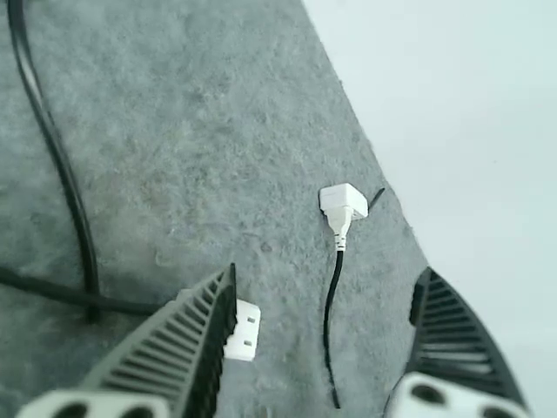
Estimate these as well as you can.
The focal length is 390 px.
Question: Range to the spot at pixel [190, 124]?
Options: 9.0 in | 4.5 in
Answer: 9.0 in

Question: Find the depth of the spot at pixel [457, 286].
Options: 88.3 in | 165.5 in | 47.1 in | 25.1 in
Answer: 25.1 in

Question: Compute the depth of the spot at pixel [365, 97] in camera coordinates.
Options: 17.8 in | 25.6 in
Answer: 17.8 in

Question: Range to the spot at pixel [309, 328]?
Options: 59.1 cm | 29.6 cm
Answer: 29.6 cm

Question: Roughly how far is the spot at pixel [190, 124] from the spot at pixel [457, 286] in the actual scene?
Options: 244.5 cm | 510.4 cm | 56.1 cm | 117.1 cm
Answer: 56.1 cm

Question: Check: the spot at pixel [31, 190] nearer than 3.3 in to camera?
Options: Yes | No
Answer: No

